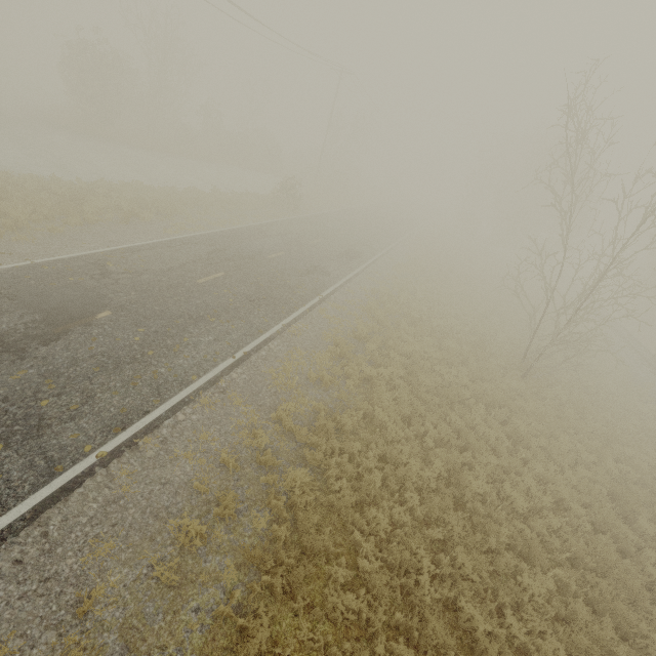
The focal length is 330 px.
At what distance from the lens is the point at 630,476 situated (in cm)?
1163

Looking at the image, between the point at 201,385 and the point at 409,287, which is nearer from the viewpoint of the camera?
the point at 201,385

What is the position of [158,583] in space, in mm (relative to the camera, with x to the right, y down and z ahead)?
(-2713, 4090, 5246)

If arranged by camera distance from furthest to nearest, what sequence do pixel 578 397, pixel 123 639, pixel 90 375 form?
1. pixel 578 397
2. pixel 90 375
3. pixel 123 639

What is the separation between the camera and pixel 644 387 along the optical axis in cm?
1878

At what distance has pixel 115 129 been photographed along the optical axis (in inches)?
1131

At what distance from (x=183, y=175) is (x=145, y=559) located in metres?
28.5

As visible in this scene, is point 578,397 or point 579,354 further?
point 578,397

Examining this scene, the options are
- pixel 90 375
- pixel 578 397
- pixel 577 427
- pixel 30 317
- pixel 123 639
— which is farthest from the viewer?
pixel 578 397

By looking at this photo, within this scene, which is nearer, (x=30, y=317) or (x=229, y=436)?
(x=229, y=436)

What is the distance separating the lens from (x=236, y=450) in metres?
7.63

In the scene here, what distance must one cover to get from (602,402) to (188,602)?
19.2 metres

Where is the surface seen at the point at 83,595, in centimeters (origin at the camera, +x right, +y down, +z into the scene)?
(-362, 396, 486)

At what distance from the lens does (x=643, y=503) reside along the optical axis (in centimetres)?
1028

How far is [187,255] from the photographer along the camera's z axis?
1420cm

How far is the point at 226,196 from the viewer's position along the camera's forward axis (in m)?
24.3

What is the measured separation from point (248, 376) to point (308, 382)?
6.14 feet

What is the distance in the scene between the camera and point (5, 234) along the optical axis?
38.0ft

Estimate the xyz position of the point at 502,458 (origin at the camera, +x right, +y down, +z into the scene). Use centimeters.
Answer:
(552, 412, 1035)

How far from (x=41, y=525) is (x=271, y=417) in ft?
15.5

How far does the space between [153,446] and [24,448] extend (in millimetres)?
2113
